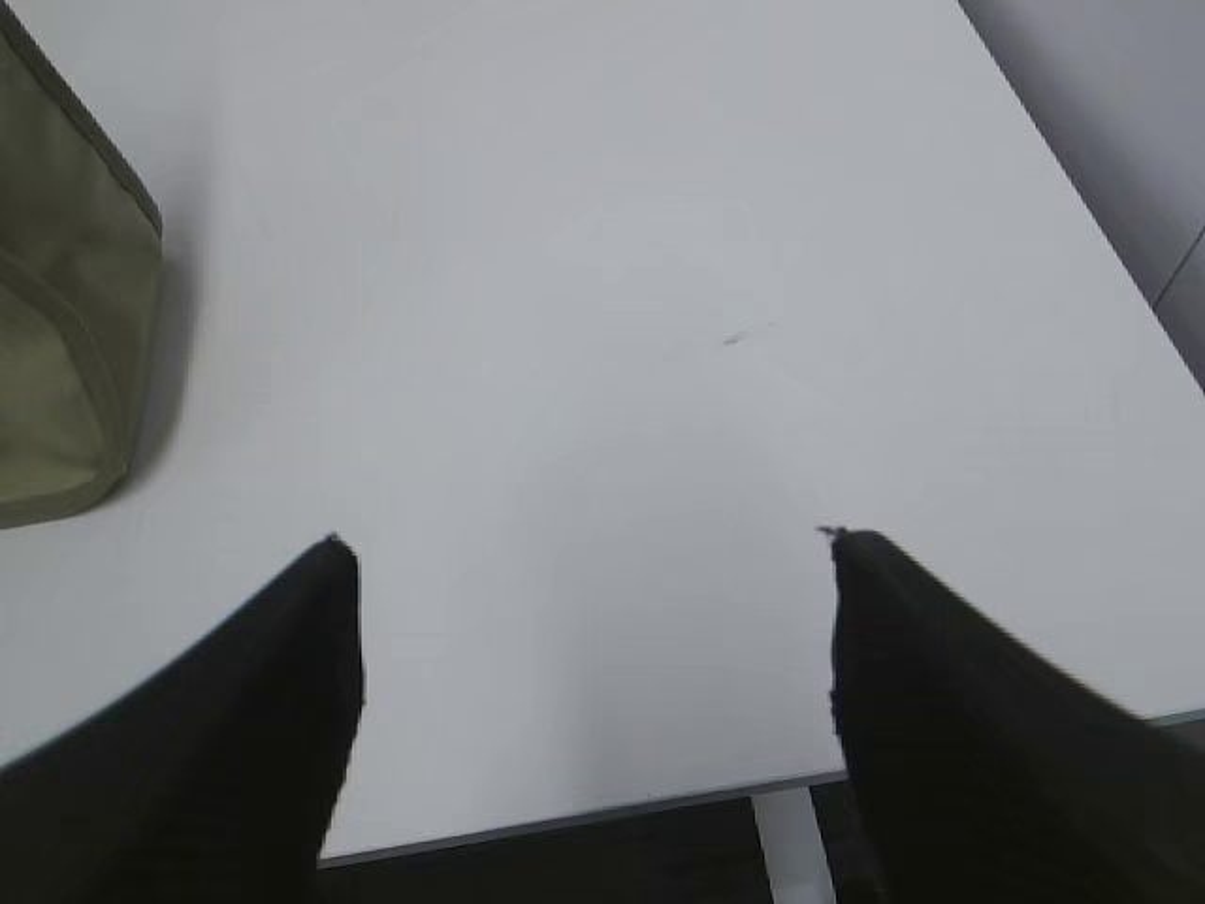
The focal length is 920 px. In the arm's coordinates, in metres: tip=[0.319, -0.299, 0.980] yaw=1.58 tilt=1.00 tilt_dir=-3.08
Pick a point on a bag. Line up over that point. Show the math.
Bag: at (57, 321)
Spot straight below the gripper: (649, 850)
Error right in the image ≈ -0.207 m
Error up in the image ≈ 0.175 m
Image right, in the arm's axes = (cos(yaw), sin(yaw)) = (cos(1.58), sin(1.58)) = (-0.009, 1.000)
Image up, in the arm's axes = (-sin(yaw), cos(yaw)) = (-1.000, -0.009)
Move = error right × image right + error up × image up = -0.207 × (-0.009, 1.000) + 0.175 × (-1.000, -0.009) = (-0.173, -0.209) m
Target = tip + move = (0.319, -0.299) + (-0.173, -0.209) = (0.146, -0.508) m
Distance to move = √((-0.173)² + (-0.209)²) = 0.271 m
Already lined up (within 0.02 m)? 0.271 ≥ 0.02, so no
